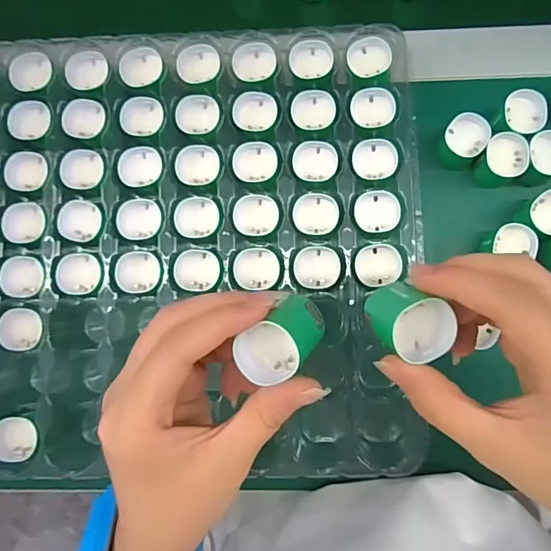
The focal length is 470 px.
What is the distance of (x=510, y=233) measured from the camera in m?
0.290

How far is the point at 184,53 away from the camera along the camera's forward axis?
325mm

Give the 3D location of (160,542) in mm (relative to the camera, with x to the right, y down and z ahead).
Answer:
(-49, 118, 226)

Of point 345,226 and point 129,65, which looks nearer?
point 345,226

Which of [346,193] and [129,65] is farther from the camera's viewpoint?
[129,65]

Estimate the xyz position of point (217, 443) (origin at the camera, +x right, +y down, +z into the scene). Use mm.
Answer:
(-23, 68, 202)

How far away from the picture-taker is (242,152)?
31.8cm

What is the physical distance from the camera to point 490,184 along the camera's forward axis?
31.9cm

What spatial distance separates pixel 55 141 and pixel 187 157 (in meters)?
0.091

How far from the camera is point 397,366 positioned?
0.194 meters

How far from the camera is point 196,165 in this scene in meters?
0.327

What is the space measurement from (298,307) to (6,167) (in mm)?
249

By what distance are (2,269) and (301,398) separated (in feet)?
0.817

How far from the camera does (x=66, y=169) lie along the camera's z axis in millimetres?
336

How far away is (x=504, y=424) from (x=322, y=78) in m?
0.243

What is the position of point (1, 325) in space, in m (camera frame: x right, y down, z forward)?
(-0.179, 0.031, 0.340)

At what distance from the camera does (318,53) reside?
316 mm

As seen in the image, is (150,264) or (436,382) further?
(150,264)

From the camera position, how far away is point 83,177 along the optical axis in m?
0.344

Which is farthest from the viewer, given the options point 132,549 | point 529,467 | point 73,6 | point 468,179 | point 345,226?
point 73,6

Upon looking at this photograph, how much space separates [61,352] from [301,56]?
25.7 cm

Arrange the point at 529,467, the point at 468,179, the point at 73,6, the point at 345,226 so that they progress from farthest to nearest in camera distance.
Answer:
1. the point at 73,6
2. the point at 468,179
3. the point at 345,226
4. the point at 529,467

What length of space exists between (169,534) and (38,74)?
1.032ft
